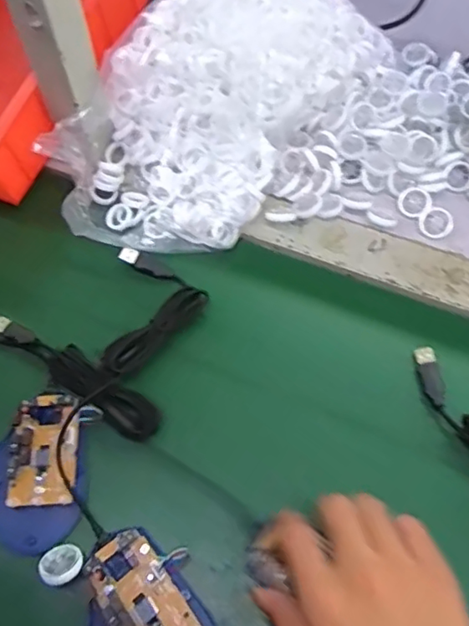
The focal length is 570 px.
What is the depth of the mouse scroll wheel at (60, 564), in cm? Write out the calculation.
Edge pixels: (37, 564), (83, 564)
True size: about 2.9 cm
Size in the image = 83 - 37 = 46 px
Distance = focal length * true size / size in the image = 570 * 2.9 / 46 = 35.9 cm
